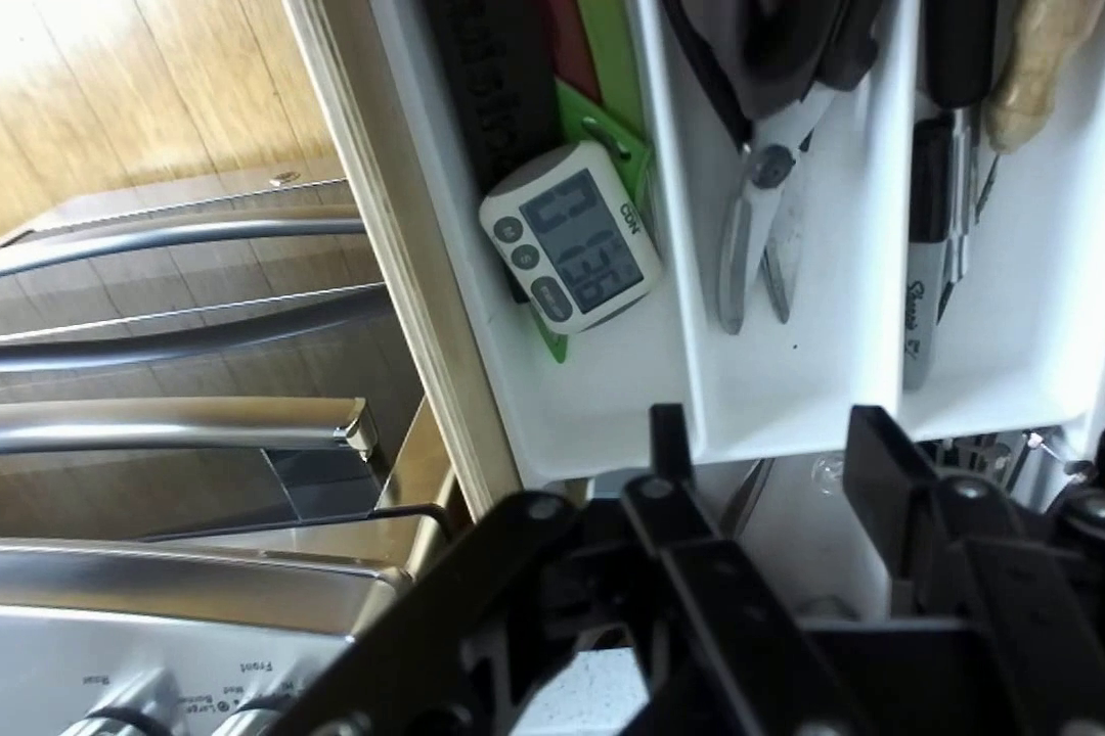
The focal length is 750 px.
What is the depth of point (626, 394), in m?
0.407
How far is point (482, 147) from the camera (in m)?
0.316
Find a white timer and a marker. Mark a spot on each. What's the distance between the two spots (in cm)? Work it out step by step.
White timer: at (578, 236), depth ≈ 33.8 cm
Marker: at (924, 285), depth ≈ 35.2 cm
Offset across the image ≈ 16.3 cm
Depth offset = 35.2 − 33.8 = 1.4 cm
Distance = √(offset across the image² + depth offset²) = √(16.3² + 1.4²) = 16.4 cm
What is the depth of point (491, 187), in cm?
32.7
